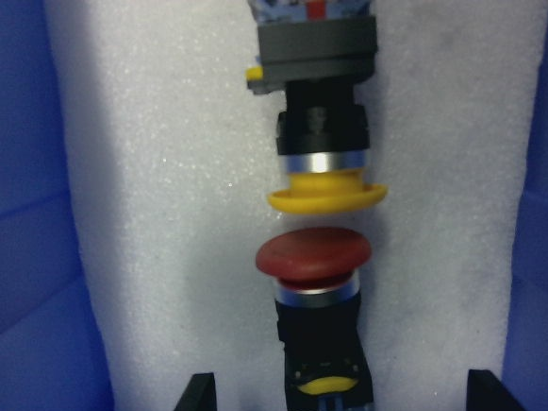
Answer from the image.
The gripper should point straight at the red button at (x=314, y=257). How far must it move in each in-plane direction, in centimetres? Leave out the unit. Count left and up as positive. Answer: [0.9, 5.1]
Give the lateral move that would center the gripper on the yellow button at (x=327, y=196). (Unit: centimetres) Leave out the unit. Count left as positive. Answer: 0.5
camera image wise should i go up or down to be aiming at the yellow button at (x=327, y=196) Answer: up
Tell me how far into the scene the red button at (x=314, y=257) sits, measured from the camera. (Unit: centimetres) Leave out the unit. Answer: 13.7
